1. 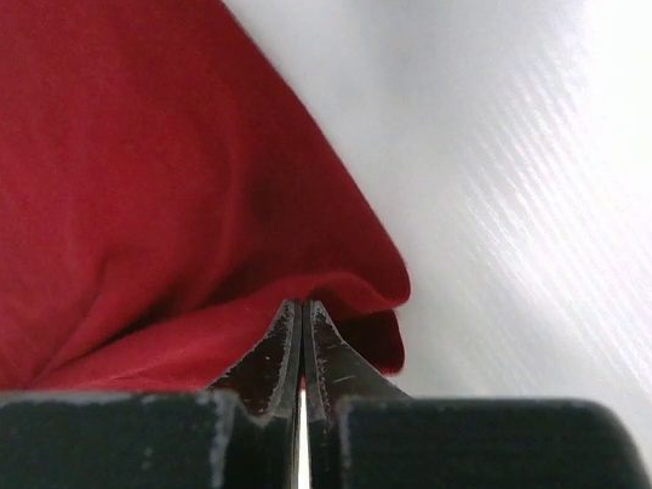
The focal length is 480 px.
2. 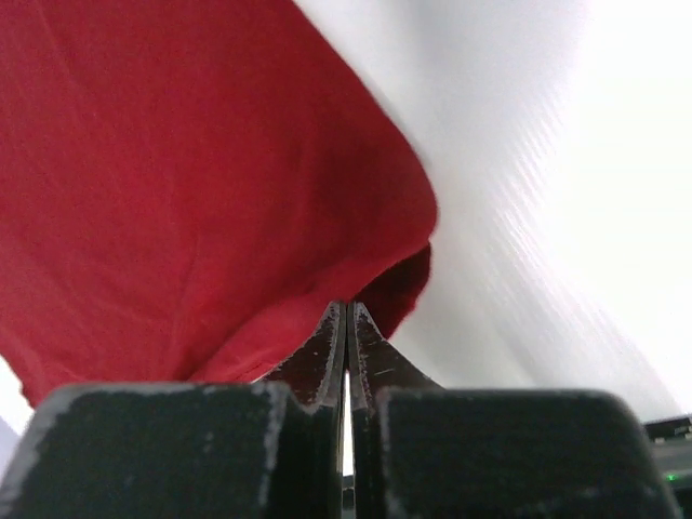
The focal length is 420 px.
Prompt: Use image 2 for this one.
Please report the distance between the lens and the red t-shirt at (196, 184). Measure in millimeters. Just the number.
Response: 265

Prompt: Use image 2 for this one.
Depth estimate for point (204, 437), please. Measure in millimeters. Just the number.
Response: 32

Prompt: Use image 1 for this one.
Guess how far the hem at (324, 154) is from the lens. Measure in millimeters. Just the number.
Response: 185

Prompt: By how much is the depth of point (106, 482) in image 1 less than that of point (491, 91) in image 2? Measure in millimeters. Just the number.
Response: 146

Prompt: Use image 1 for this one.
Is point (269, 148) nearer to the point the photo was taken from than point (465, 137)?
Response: No.

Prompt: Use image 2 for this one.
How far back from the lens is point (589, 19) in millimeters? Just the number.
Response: 153

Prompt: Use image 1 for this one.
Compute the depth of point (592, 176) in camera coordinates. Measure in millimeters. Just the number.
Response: 154

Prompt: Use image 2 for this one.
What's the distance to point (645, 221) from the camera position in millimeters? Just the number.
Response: 176

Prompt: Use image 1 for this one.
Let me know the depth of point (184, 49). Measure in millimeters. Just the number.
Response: 186

